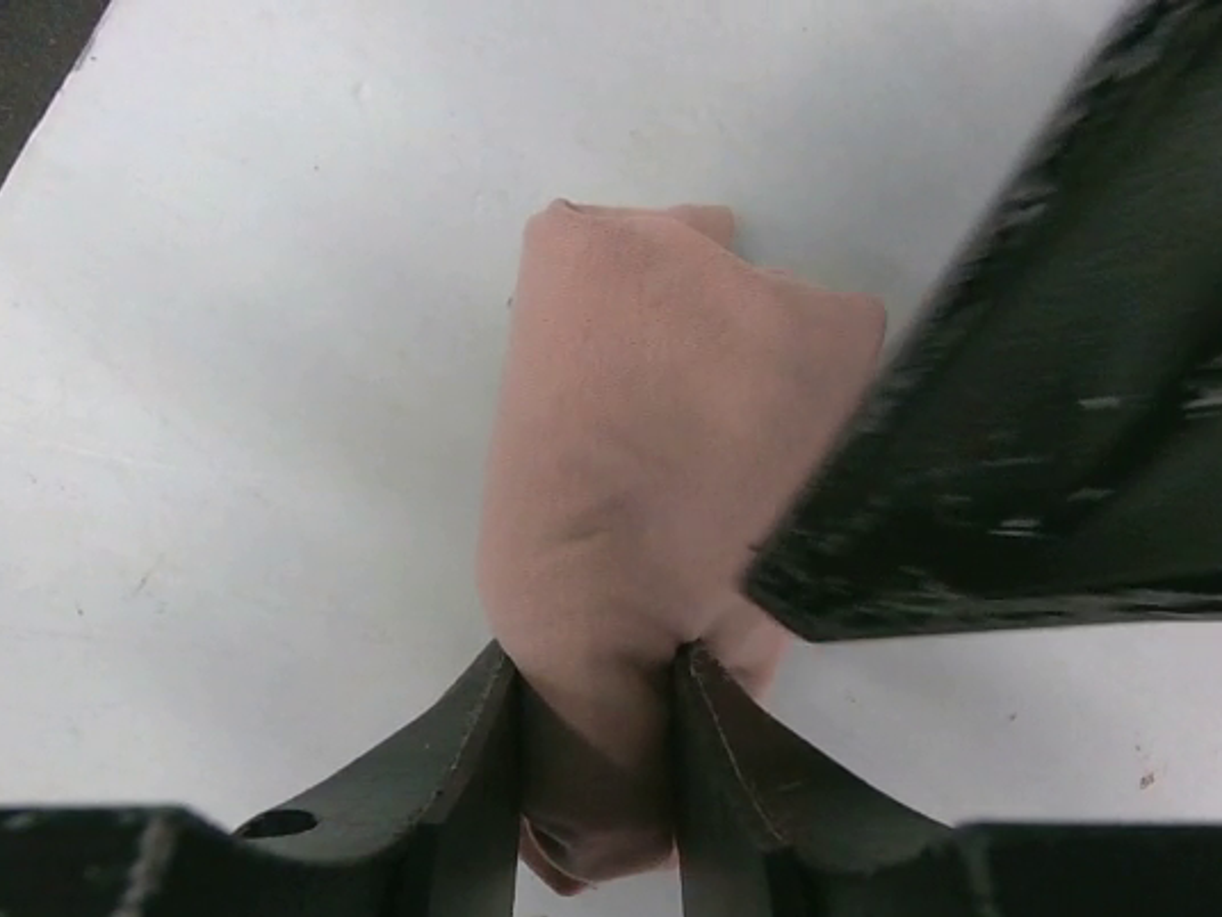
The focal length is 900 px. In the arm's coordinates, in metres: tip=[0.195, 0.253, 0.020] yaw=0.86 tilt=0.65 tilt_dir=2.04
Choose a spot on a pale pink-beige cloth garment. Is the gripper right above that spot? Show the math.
Pale pink-beige cloth garment: at (680, 382)
Where the gripper would land: (596, 653)
Offset right in the picture ≈ 0.006 m
Offset up in the picture ≈ 0.047 m
Picture right, in the arm's axes = (cos(yaw), sin(yaw)) = (cos(0.86), sin(0.86)) = (0.652, 0.758)
Picture up, in the arm's axes = (-sin(yaw), cos(yaw)) = (-0.758, 0.652)
Move = offset right × picture right + offset up × picture up = 0.006 × (0.652, 0.758) + 0.047 × (-0.758, 0.652) = (-0.032, 0.035) m
New position = tip + move = (0.195, 0.253) + (-0.032, 0.035) = (0.163, 0.288) m
Distance to move = √((-0.032)² + 0.035²) = 0.047 m
Lined up (within 0.02 m)? 0.047 ≥ 0.02, so no
